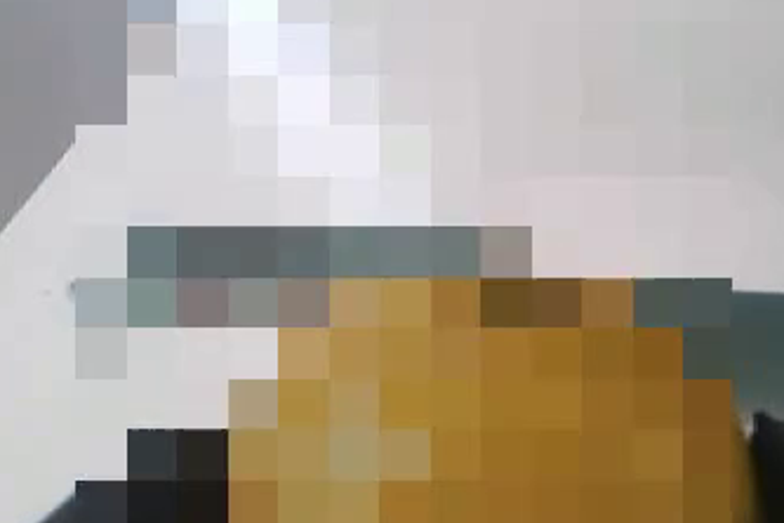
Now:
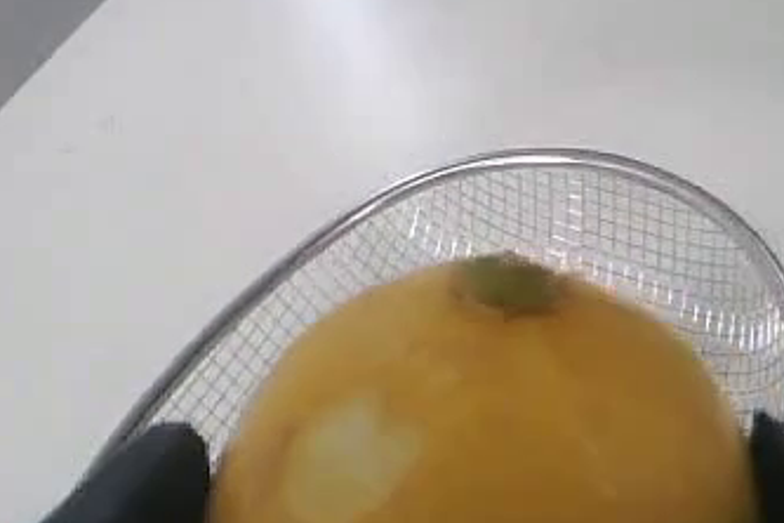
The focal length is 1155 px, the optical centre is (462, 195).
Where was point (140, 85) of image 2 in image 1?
[114, 221]
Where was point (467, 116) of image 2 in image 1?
[425, 221]
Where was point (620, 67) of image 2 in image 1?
[564, 159]
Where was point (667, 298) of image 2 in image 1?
hidden
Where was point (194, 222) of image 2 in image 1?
[173, 350]
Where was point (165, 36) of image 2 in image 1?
[135, 171]
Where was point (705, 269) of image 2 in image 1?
hidden
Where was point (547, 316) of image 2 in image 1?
moved
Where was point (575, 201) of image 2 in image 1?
hidden
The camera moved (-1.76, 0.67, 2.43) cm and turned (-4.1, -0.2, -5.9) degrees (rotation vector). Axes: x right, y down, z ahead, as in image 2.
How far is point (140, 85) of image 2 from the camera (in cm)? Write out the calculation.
Match in image 1: (114, 221)
Lens distortion: small
Without the rotation = (114, 221) rotated by (4.1, 0.2, 5.9) degrees = (121, 103)
Shift in x = 121 - 140 = -19 px
Pixels from centre = 121 - 462 = -341 px
Depth = (focal length * move right - pixels from centre * move ahead) / shift = (1155 * (-1.76) - (-341) * 2.43) / (-19) = (-2032.8 - (-828.63)) / (-19) = -1204.17 / (-19) = 63.4 cm
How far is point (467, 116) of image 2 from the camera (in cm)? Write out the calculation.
Match in image 1: (425, 221)
Lens distortion: small
Without the rotation = (425, 221) rotated by (4.1, 0.2, 5.9) degrees = (431, 135)
Shift in x = 431 - 467 = -36 px
Pixels from centre = 431 - 462 = -31 px
Depth = (focal length * move right - pixels from centre * move ahead) / shift = (1155 * (-1.76) - (-31) * 2.43) / (-36) = (-2032.8 - (-75.33)) / (-36) = -1957.47 / (-36) = 54.4 cm
